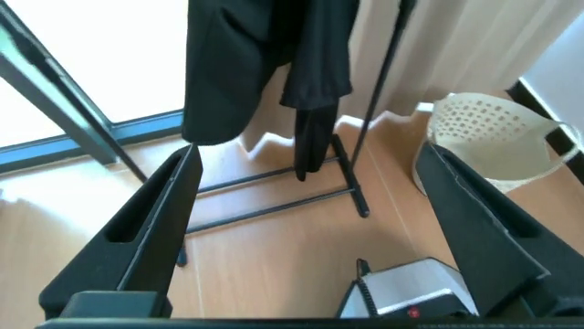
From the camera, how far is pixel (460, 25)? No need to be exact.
984 mm
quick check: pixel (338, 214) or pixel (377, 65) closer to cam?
pixel (377, 65)
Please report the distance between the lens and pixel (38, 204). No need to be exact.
1274 mm
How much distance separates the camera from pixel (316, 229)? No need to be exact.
1194 mm
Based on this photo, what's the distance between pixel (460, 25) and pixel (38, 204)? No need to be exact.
1825 mm
